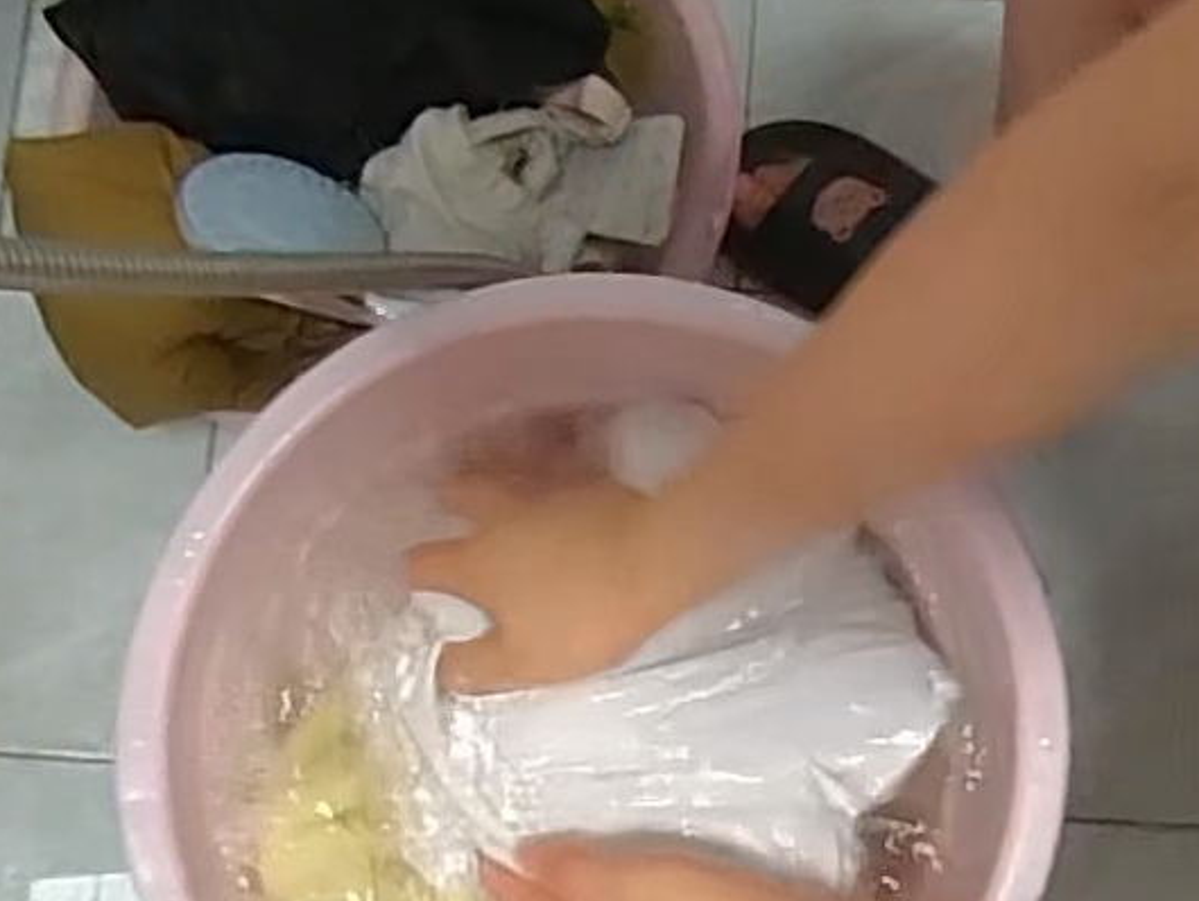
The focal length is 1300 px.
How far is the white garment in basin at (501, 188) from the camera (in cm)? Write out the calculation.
Endpoints: (360, 196), (684, 135)
Actual size ~ 16.4 cm
Size in pixels = sqrt((684 - 360)**2 + (196 - 135)**2) = 330 px
Distance = focal length * actual size / size in pixels = 1300 * 16.4 / 330 = 64.6 cm
